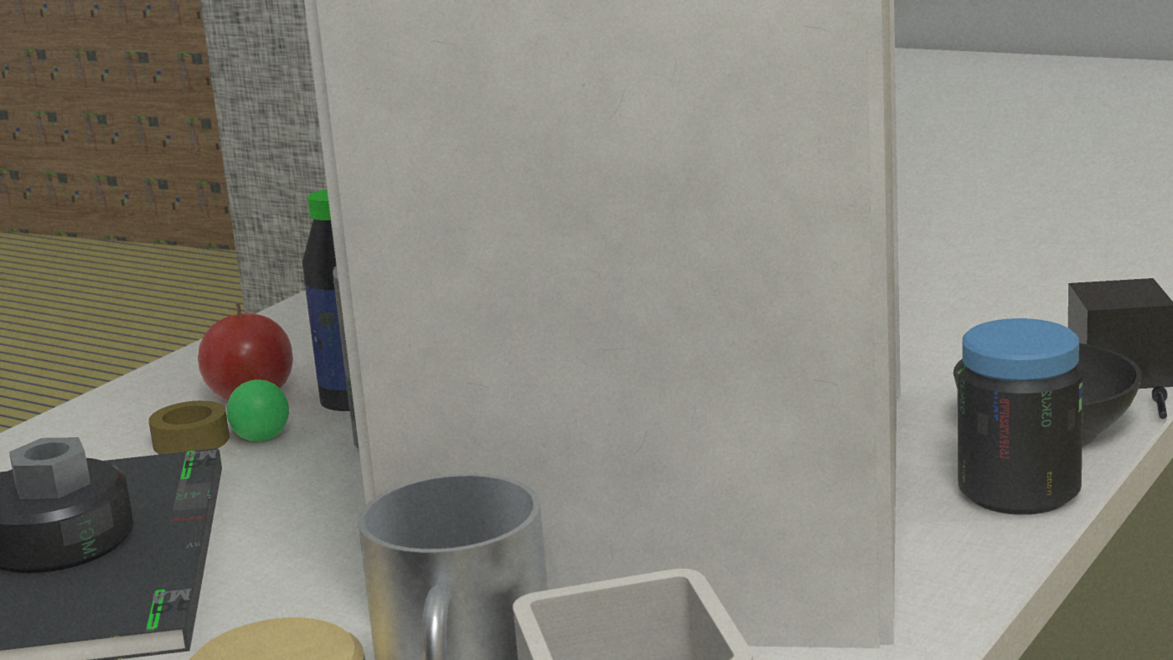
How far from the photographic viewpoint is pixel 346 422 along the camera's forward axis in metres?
1.232

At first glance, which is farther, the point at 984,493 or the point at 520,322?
the point at 984,493

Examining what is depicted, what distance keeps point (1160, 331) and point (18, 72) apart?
418.6 centimetres

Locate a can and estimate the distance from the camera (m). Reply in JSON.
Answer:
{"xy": [64, 523], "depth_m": 1.011}

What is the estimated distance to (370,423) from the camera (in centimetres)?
90.9

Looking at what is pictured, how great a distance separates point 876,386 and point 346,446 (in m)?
0.439

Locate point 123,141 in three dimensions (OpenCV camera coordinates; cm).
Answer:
(-118.7, -48.4, 480.0)

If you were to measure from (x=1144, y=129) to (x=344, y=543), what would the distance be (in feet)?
3.419

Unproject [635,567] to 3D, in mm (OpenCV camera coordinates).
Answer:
(24, 116, 913)

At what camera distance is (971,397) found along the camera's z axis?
1.021 meters

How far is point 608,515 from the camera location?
90.6 centimetres

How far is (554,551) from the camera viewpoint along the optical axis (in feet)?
3.009

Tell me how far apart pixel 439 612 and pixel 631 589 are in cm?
8.7

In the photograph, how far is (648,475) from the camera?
2.936ft

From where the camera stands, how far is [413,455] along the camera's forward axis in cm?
91.1

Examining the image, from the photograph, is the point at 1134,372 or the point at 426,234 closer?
the point at 426,234

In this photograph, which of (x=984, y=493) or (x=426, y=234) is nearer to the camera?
(x=426, y=234)

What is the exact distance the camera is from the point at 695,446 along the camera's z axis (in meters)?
0.886
